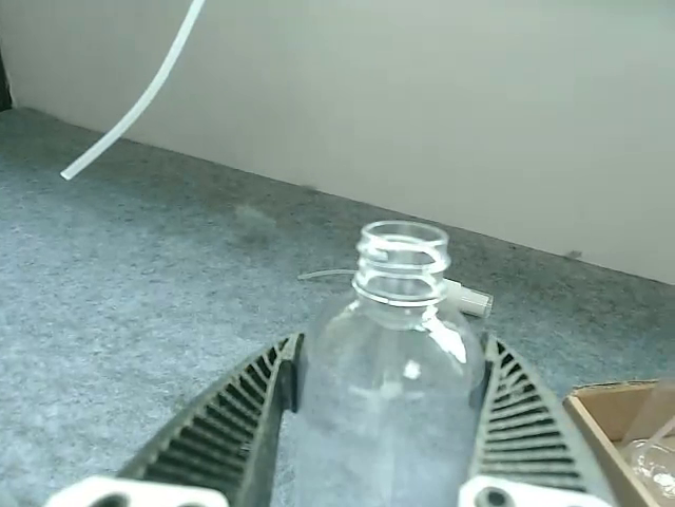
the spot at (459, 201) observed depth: 460 millimeters
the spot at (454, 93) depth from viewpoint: 418 millimeters
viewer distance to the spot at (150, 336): 301 millimeters
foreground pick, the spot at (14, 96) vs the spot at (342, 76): the spot at (342, 76)
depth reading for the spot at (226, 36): 482 millimeters
